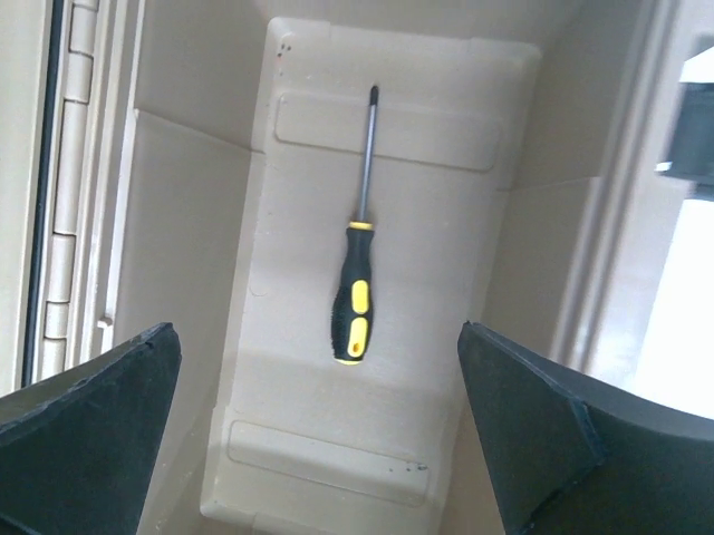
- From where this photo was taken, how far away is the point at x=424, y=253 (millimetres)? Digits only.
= 358
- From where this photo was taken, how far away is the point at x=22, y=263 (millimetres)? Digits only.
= 192
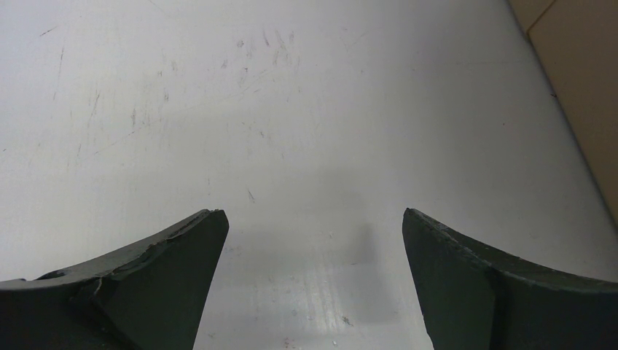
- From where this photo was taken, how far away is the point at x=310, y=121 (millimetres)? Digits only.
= 223
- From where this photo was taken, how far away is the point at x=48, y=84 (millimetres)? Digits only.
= 224
